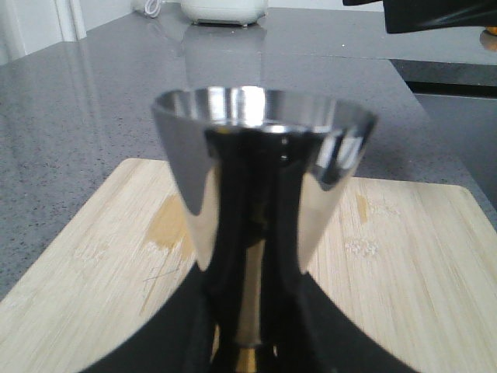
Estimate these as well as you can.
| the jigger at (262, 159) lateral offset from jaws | Right 2 millimeters |
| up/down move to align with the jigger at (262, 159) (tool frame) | Up 53 millimeters |
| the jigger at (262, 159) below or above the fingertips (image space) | Above |
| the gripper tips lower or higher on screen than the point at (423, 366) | Higher |
